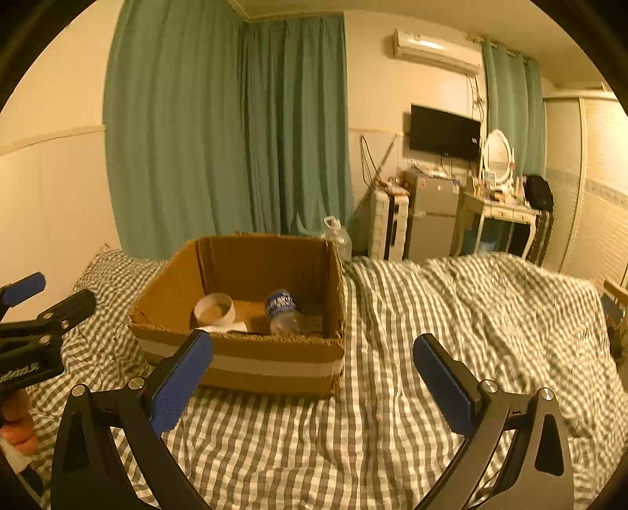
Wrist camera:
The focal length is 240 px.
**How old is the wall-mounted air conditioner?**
The photo doesn't show how old the air conditioner is.

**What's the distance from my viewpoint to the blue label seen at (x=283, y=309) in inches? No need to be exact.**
15

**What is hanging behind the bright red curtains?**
The curtains are green rather than red, and what is behind them can't be seen.

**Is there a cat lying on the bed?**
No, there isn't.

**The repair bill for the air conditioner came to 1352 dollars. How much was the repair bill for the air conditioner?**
1352 dollars

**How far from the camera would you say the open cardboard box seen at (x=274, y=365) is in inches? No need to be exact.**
10

